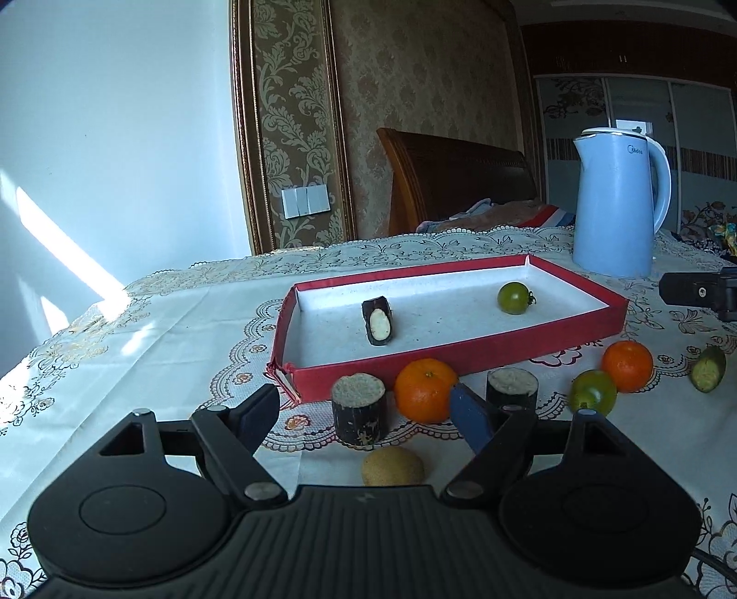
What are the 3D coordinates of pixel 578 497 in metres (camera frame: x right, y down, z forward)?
(0.042, 0.037, 0.050)

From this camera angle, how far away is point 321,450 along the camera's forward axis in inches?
7.64

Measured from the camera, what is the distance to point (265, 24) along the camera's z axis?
2.513ft

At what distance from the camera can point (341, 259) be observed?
24.90 inches

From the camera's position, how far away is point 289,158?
0.961 metres

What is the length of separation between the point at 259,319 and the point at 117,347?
7.53 inches

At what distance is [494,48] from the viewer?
6.481 ft

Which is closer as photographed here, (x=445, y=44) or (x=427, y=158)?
(x=427, y=158)

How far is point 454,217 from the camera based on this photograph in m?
1.469

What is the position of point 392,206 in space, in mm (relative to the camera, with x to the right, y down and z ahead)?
(111, -404, 1344)

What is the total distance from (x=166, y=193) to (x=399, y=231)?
887 mm

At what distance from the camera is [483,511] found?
53 mm

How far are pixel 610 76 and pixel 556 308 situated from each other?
3772 millimetres

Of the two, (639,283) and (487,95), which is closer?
(639,283)

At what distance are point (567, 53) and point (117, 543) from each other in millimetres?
4177

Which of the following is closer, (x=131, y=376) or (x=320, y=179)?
(x=131, y=376)

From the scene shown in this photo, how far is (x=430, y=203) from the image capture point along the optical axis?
1.373m
